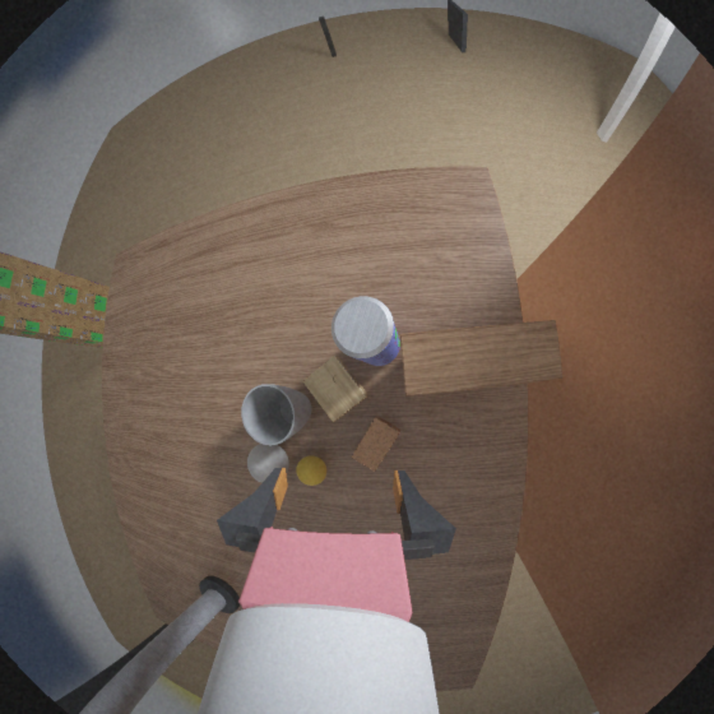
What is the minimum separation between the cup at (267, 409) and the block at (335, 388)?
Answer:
approximately 1.0cm
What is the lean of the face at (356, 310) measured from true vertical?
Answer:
approximately 90°
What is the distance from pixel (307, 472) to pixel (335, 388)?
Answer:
approximately 11.1cm
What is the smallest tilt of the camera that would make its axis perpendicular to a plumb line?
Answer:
approximately 78°
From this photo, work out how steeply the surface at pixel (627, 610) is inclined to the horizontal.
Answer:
approximately 90°
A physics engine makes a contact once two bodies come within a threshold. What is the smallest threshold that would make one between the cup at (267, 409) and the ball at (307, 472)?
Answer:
approximately 3.6cm
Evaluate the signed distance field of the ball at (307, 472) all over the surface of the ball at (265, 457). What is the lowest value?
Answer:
approximately 1.2cm
